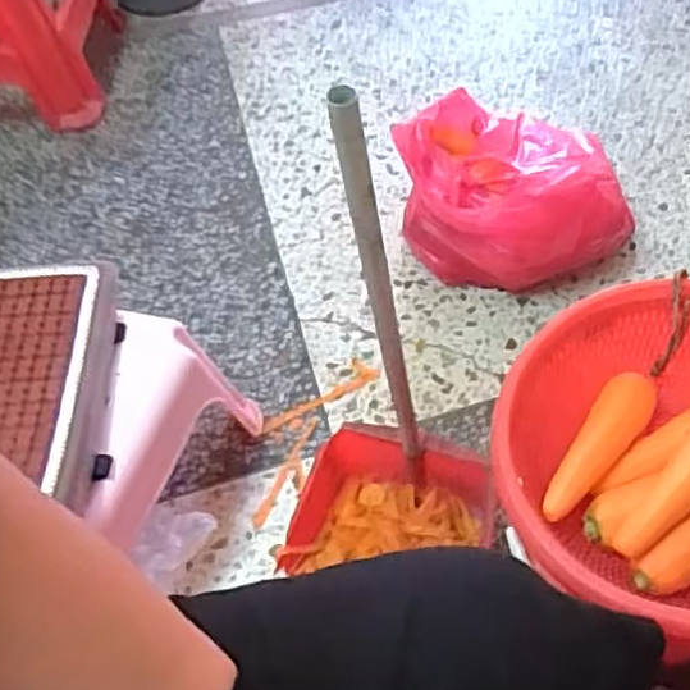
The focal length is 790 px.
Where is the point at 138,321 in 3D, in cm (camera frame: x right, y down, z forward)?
(-24.7, -2.7, 102.7)

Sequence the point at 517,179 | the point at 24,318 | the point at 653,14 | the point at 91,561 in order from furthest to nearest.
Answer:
1. the point at 653,14
2. the point at 517,179
3. the point at 24,318
4. the point at 91,561

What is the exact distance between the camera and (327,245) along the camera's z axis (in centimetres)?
138.7

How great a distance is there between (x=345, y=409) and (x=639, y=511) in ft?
1.851

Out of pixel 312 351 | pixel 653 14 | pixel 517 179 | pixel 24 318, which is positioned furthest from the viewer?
pixel 653 14

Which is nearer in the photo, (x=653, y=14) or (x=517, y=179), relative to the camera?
(x=517, y=179)

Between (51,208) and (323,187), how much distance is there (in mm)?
489

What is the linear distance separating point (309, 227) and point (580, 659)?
3.370 feet

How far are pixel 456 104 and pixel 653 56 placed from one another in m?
0.578

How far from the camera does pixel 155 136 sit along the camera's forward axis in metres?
1.610

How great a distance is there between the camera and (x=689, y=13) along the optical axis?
65.59 inches

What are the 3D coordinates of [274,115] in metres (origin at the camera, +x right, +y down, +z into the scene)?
(-0.129, -0.457, 1.624)

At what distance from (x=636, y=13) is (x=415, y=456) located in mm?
1255

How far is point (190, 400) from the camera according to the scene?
3.294 feet

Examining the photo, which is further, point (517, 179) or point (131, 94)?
point (131, 94)

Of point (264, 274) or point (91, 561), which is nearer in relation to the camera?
point (91, 561)

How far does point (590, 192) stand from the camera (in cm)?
107.2

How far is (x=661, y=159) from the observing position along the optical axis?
1400mm

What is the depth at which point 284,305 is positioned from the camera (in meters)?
1.323

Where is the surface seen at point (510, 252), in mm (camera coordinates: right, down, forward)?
(251, -138, 1155)

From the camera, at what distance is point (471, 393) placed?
3.785 feet

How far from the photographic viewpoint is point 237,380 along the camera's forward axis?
4.070ft

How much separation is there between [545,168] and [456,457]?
0.482 metres
